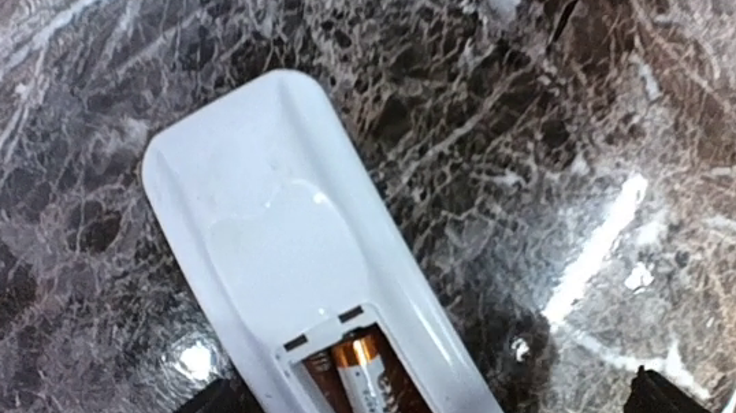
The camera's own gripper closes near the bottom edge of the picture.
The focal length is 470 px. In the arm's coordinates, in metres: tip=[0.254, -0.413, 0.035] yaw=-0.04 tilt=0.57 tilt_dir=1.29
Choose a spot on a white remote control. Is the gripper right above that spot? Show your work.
White remote control: pixel (275, 241)
Where the gripper would land: (436, 406)
Offset right in the image ≈ -0.034 m
Offset up in the image ≈ 0.038 m
Image right, in the arm's axes = (cos(yaw), sin(yaw)) = (cos(-0.04), sin(-0.04)) = (0.999, -0.040)
Image up, in the arm's axes = (-sin(yaw), cos(yaw)) = (0.040, 0.999)
Move = offset right × image right + offset up × image up = -0.034 × (0.999, -0.040) + 0.038 × (0.040, 0.999) = (-0.032, 0.039) m
Target = tip + move = (0.254, -0.413) + (-0.032, 0.039) = (0.222, -0.374) m
Distance to move = √((-0.032)² + 0.039²) = 0.050 m
Lined up (within 0.02 m)? 0.050 ≥ 0.02, so no
